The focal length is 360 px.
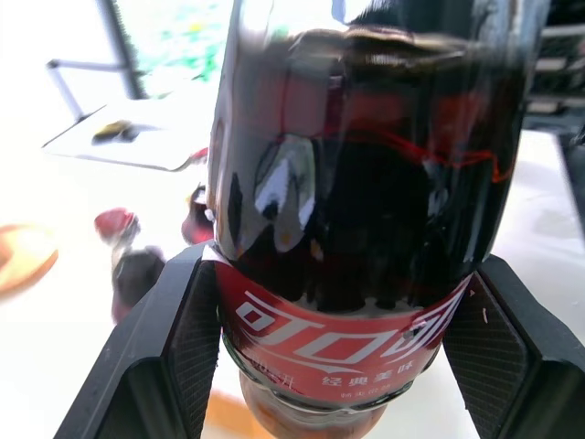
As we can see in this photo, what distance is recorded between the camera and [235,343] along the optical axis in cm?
7.8

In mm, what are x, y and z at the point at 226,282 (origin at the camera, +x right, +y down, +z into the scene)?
(-13, 12, 71)

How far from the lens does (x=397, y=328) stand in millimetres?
63

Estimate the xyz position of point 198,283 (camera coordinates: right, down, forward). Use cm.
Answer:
(-1.8, 1.2, 7.0)

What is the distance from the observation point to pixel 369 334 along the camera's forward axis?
0.203ft

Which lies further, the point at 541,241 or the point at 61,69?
the point at 61,69

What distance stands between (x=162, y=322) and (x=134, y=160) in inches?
23.45

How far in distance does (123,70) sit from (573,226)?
93.2 cm

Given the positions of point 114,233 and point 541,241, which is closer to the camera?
point 114,233

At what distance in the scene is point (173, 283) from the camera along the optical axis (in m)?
0.070

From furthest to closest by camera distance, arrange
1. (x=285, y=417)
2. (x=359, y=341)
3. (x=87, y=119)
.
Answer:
(x=87, y=119)
(x=285, y=417)
(x=359, y=341)

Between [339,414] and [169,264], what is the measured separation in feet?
0.160

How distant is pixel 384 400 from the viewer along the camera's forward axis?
0.076 metres

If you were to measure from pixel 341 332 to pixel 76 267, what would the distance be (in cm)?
45.2

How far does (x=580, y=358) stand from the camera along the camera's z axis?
5.6 cm

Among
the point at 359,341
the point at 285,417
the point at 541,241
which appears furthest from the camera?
the point at 541,241

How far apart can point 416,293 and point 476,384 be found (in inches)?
1.05

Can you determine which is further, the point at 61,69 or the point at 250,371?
the point at 61,69

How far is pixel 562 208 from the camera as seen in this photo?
1.607ft

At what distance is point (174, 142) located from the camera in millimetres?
637

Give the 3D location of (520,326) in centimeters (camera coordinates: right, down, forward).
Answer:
(3.9, 1.8, 6.1)

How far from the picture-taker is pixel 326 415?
7.8 cm

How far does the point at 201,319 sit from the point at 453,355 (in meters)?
0.055
